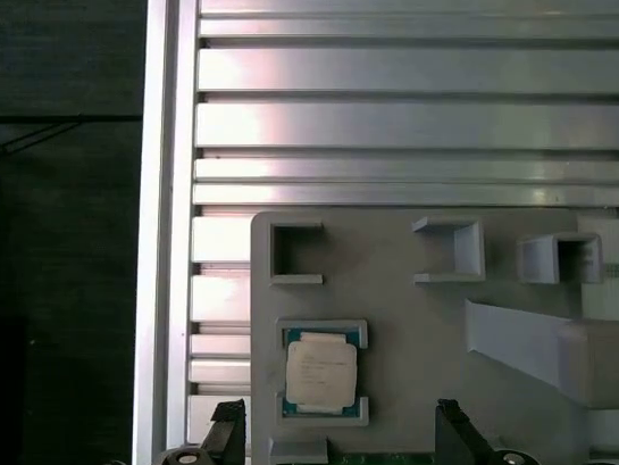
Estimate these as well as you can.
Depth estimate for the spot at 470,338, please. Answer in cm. 28.9
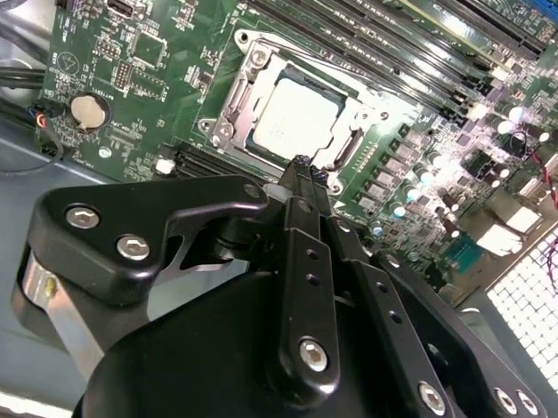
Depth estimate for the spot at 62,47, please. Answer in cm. 19.6
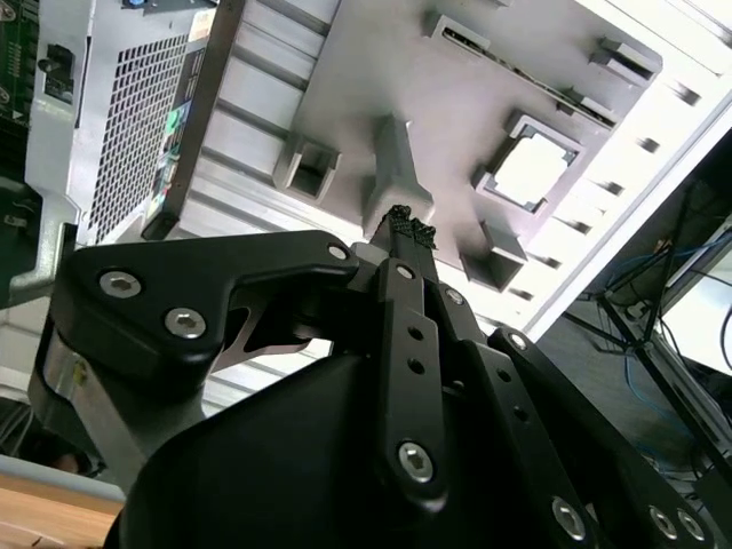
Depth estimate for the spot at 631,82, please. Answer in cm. 30.3
